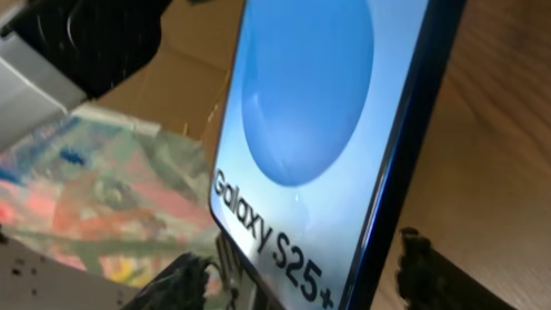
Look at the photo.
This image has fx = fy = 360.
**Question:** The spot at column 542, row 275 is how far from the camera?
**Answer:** Its depth is about 0.255 meters.

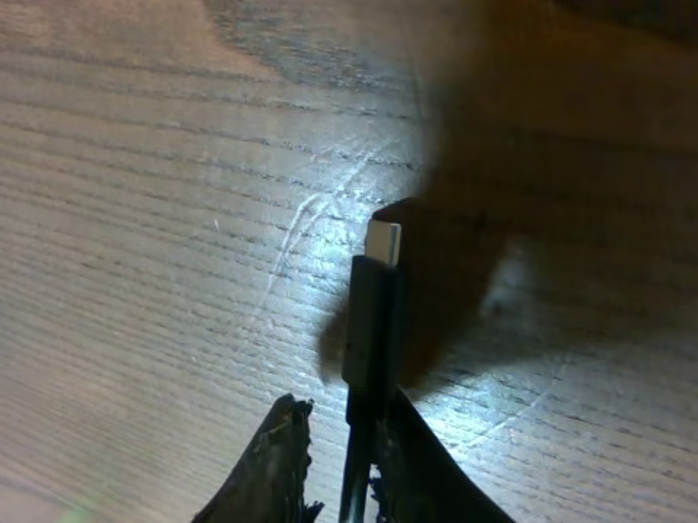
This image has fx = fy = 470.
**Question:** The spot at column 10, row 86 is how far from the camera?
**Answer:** Its depth is about 0.093 meters.

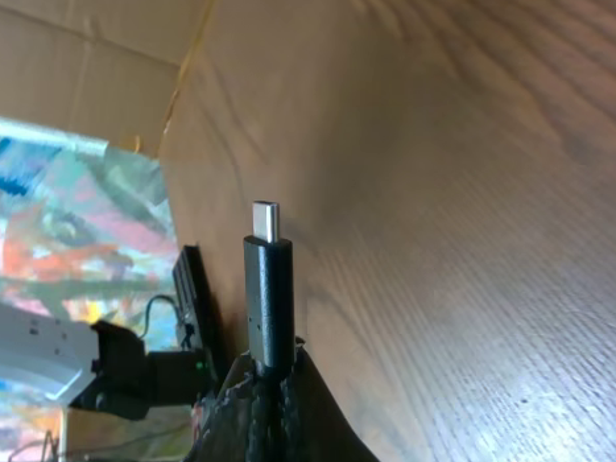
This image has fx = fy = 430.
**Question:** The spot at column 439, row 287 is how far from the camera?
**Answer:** Its depth is about 0.286 meters.

